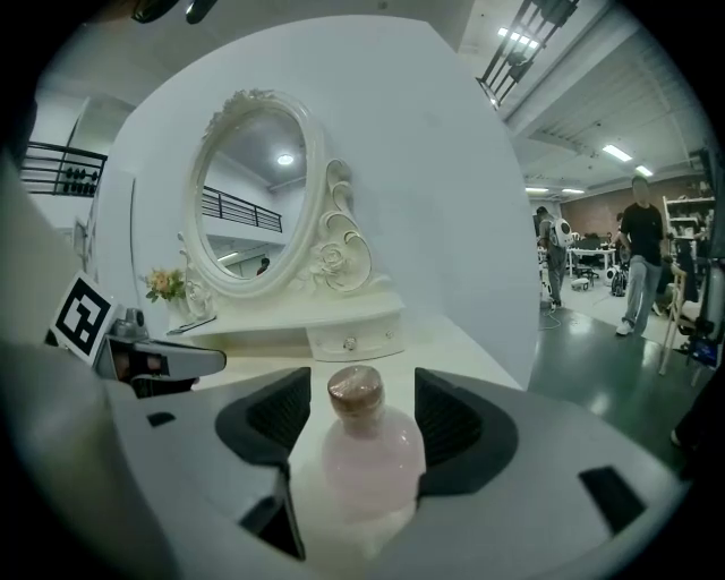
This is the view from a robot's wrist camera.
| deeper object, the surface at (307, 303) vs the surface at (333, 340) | the surface at (307, 303) |
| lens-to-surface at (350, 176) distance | 0.366 m |
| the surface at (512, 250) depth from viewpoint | 0.364 m |
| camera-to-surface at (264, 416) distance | 0.053 m |
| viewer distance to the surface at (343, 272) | 0.376 m |
